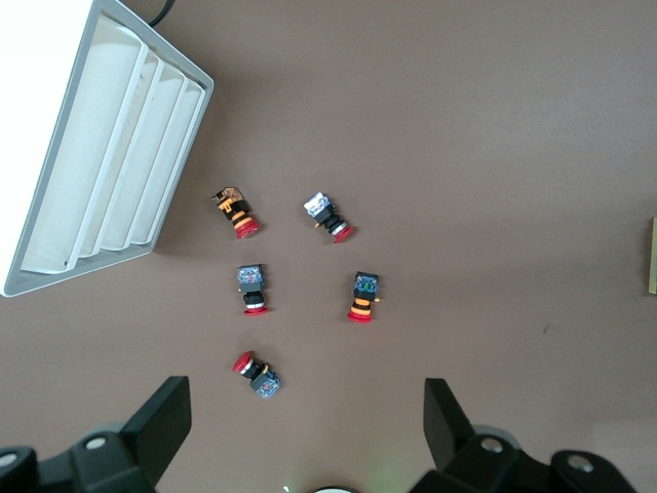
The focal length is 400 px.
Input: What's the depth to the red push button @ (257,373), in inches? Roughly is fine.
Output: Around 26 inches
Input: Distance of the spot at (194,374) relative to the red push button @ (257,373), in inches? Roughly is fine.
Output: Around 4 inches
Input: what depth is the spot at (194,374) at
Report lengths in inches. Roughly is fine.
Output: Around 26 inches
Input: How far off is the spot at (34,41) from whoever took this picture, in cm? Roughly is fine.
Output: Around 32 centimeters
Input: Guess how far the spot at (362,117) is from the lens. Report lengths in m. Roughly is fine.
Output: Around 0.60 meters
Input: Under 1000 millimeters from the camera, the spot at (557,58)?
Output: Yes
